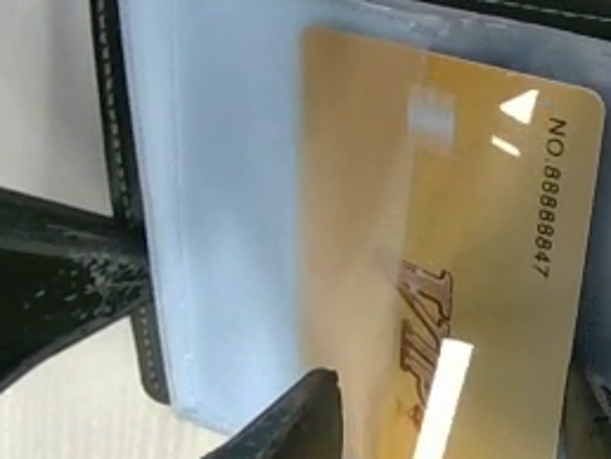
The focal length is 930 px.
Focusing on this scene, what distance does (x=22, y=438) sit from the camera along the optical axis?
0.897ft

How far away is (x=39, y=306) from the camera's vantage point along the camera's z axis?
18.6 centimetres

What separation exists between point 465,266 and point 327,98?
3.5 centimetres

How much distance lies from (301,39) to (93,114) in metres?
0.070

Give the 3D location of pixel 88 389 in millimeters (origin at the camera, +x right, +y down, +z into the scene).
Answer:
(-53, 40, 245)

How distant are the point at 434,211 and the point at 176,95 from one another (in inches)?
2.16

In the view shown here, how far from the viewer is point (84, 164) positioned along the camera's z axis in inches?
8.50

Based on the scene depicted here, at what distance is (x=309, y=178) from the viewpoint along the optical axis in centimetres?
16.2

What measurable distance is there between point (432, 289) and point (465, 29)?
1.67 inches

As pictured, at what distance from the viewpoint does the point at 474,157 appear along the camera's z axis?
0.458 feet

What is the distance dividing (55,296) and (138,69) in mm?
46

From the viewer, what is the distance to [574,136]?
0.128 metres

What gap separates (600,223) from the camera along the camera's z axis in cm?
13.4

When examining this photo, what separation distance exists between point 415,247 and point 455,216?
1.0cm

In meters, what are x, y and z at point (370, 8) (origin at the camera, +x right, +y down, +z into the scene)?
(0.010, -0.034, 0.145)

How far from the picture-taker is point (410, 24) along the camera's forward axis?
0.469 feet

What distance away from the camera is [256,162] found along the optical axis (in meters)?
0.168

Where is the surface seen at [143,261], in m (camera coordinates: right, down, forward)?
(-0.032, 0.007, 0.196)
